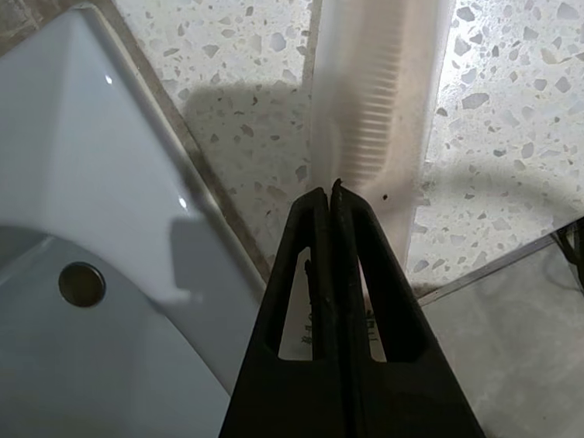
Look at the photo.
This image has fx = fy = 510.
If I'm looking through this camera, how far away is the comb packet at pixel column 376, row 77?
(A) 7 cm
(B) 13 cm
(B) 13 cm
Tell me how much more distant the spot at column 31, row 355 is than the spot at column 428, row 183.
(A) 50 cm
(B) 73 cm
(B) 73 cm
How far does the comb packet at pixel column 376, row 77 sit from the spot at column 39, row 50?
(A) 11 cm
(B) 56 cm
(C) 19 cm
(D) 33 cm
(D) 33 cm
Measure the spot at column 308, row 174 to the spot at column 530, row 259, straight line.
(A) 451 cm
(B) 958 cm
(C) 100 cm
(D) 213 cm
(C) 100 cm
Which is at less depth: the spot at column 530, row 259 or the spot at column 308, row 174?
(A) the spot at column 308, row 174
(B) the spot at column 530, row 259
(A) the spot at column 308, row 174
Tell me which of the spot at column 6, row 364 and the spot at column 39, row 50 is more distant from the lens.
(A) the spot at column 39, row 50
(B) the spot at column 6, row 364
(B) the spot at column 6, row 364
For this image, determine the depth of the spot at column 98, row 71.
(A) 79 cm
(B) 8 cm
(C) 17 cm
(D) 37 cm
(D) 37 cm
